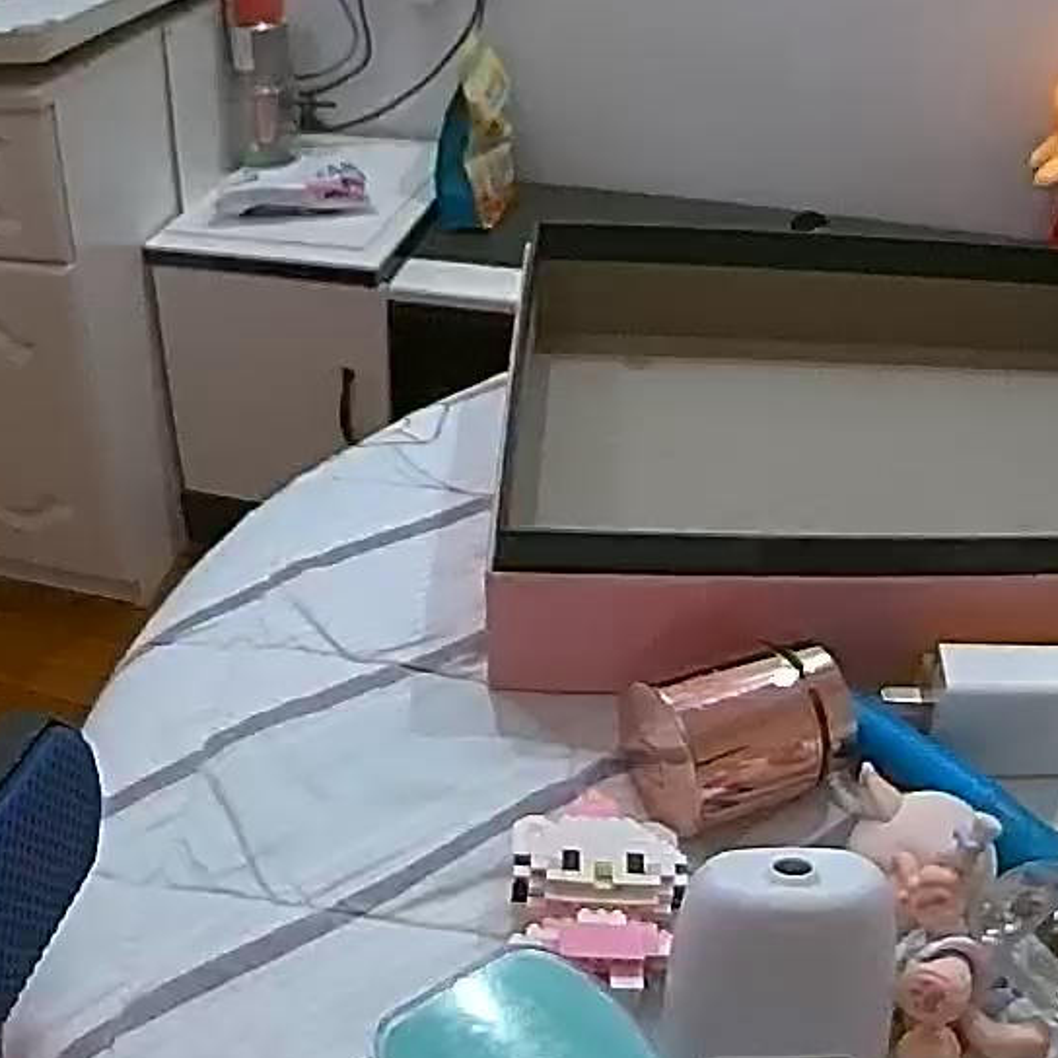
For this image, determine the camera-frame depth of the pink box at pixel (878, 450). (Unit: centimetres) 47.9 centimetres
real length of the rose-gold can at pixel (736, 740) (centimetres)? 6.2 centimetres
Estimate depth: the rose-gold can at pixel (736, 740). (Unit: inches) 11.8 inches
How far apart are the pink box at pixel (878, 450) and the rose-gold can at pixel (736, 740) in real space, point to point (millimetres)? 206 millimetres
